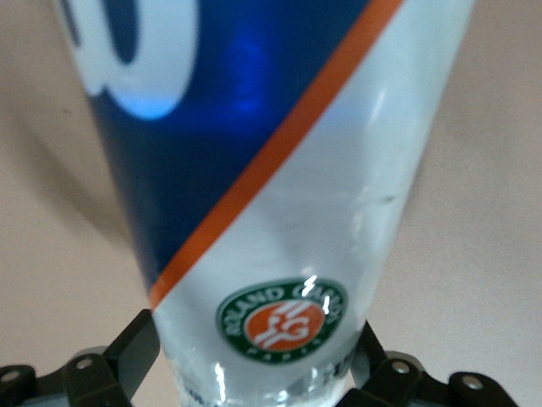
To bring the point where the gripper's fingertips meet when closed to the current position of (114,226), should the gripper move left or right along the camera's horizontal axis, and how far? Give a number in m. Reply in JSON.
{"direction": "left", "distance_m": 0.059}

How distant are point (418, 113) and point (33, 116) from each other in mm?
132

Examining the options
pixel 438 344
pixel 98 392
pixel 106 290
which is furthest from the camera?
pixel 438 344

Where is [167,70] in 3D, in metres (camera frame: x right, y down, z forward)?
(-0.029, -0.038, 0.090)

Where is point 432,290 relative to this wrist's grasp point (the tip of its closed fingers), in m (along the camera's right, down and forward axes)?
(0.097, -0.017, 0.015)

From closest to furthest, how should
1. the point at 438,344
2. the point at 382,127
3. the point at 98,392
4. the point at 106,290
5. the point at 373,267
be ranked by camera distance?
the point at 98,392 < the point at 382,127 < the point at 373,267 < the point at 106,290 < the point at 438,344

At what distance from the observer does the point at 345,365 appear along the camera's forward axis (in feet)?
0.465

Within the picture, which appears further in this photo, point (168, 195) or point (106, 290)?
point (106, 290)

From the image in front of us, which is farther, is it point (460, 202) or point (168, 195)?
point (460, 202)

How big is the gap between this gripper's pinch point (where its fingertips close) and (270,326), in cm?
5.6

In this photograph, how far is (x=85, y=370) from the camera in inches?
4.00

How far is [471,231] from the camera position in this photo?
0.154 metres

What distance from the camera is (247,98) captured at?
95 mm

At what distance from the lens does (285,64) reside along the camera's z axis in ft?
0.301

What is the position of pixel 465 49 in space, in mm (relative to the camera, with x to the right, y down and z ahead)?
(62, -51, 106)

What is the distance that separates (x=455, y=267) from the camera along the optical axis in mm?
168

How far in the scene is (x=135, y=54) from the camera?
0.089 m

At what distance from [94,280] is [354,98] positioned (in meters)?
0.147

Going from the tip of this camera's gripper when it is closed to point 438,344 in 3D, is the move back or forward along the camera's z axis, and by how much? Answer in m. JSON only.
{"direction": "forward", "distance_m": 0.048}

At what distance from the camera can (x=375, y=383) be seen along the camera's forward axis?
0.094 meters

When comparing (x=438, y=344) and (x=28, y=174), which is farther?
(x=438, y=344)

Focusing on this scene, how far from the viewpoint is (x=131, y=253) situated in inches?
5.99

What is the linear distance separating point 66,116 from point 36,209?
4.7 cm

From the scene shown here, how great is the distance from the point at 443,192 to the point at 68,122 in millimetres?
149

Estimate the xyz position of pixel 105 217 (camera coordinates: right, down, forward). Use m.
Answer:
(-0.072, 0.004, 0.140)

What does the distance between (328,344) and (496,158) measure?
0.100 m
